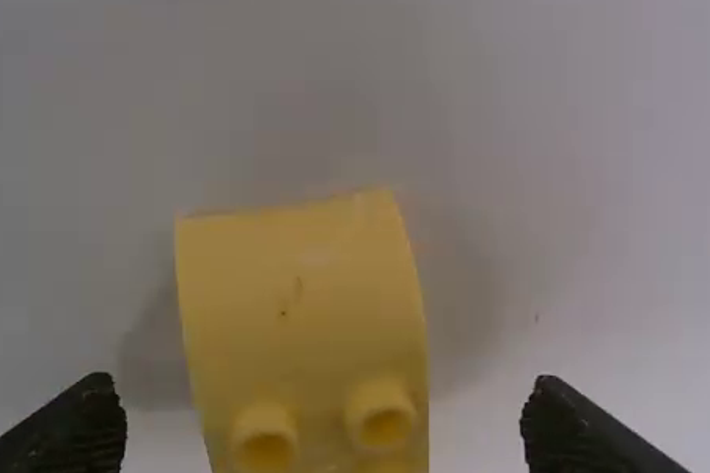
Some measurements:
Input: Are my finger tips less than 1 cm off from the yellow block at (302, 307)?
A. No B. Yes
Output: A
